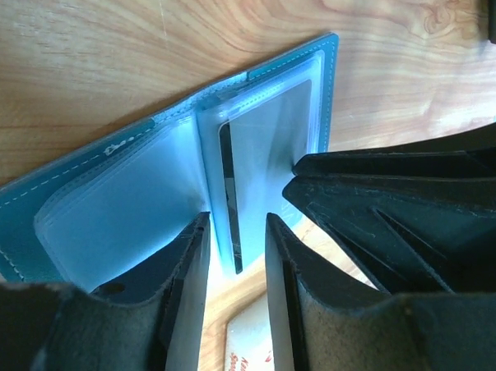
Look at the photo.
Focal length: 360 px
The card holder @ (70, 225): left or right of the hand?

Left

